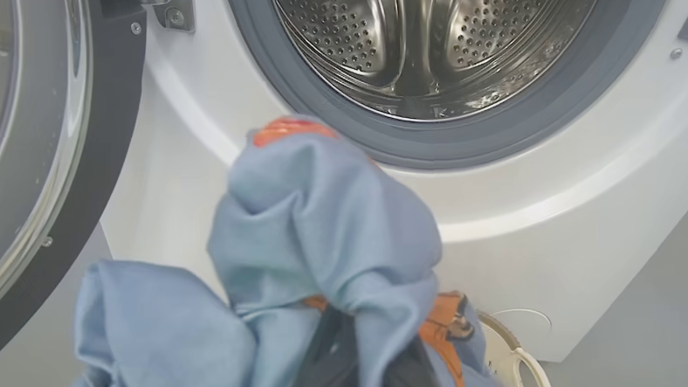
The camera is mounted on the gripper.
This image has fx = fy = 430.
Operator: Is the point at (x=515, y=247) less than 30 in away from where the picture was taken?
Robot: yes
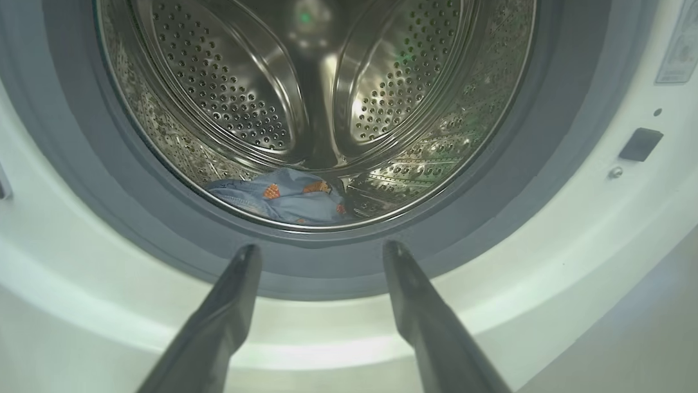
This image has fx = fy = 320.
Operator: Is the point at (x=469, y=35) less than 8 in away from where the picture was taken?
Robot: no
